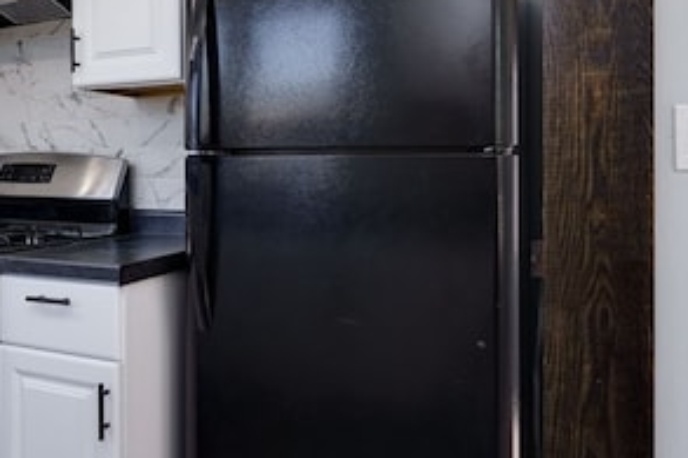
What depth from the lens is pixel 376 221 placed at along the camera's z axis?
150cm

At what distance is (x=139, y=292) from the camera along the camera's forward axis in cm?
159

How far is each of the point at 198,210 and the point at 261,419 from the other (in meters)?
0.51

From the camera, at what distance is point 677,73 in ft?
4.71

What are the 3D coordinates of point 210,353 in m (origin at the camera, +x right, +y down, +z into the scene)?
(-0.33, 0.30, 1.66)

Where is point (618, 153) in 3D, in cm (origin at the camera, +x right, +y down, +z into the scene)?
(53, -16, 146)

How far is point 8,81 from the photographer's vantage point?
237cm

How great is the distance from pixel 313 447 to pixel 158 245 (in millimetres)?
722

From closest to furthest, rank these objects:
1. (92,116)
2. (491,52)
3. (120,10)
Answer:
(491,52)
(120,10)
(92,116)

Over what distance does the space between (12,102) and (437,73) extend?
67.3 inches

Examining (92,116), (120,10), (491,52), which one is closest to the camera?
(491,52)

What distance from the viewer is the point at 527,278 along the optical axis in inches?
61.4

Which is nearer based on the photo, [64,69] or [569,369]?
[569,369]

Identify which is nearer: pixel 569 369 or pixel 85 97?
pixel 569 369

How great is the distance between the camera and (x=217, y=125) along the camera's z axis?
1.61 m

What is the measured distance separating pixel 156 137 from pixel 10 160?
1.95 feet

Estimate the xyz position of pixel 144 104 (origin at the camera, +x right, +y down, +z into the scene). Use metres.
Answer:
(-0.68, -0.42, 2.20)

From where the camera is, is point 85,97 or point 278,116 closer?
point 278,116

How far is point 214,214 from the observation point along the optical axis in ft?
5.31

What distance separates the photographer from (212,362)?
1656 millimetres

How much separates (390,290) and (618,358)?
0.45 meters

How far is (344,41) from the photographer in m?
1.50

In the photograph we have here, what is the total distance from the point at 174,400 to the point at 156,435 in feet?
0.36
